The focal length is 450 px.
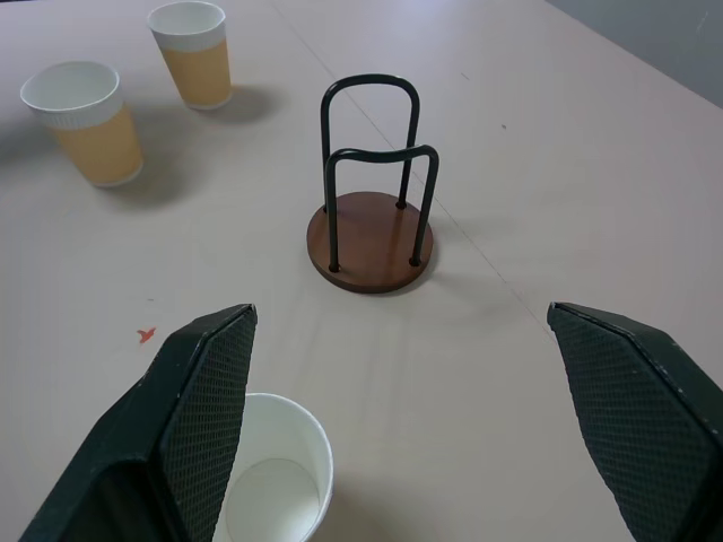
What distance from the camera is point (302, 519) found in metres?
0.247

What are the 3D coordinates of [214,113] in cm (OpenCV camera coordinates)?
(-15.0, -16.7, 46.9)

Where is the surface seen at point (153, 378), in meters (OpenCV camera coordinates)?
(-0.031, 0.016, 0.067)

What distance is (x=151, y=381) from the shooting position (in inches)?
2.62

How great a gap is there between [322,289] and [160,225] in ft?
0.499

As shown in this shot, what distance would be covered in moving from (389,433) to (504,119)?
1.187 ft

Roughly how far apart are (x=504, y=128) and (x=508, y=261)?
0.596ft

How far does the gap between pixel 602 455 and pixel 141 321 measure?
1.014ft

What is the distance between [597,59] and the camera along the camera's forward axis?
573 mm

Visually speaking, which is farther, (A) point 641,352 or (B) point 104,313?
(B) point 104,313

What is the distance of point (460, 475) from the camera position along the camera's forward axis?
0.265m

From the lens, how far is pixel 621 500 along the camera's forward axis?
0.251ft

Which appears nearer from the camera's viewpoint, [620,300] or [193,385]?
[193,385]

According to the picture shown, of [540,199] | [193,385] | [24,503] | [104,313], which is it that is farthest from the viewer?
[540,199]

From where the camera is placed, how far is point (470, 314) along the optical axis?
1.095 feet

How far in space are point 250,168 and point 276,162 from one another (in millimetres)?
26

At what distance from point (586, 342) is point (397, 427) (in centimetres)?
21.3

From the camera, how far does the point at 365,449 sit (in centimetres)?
27.2

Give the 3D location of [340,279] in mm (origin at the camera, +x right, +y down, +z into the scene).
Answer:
(-12, 6, 338)

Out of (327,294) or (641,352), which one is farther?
(327,294)

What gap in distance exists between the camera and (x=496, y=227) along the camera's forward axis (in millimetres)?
384

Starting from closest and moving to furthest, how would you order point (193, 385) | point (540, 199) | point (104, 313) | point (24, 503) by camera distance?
point (193, 385) < point (24, 503) < point (104, 313) < point (540, 199)

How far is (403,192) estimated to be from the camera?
37.3 centimetres
